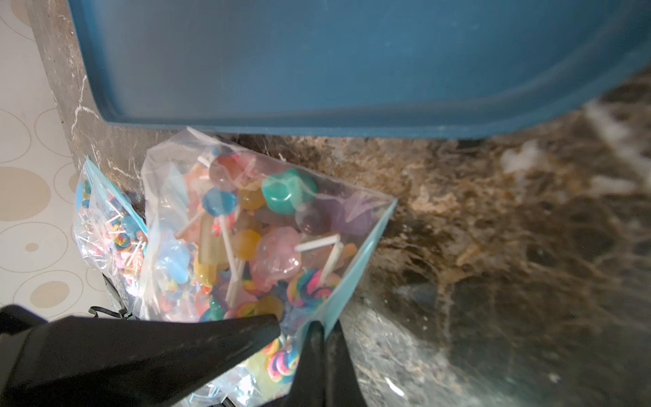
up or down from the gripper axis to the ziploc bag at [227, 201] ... up
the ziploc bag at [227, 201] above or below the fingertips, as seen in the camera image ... above
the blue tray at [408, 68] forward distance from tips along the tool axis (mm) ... 17
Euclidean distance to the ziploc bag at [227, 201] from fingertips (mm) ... 71
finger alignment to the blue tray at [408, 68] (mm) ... right 25 / up 91
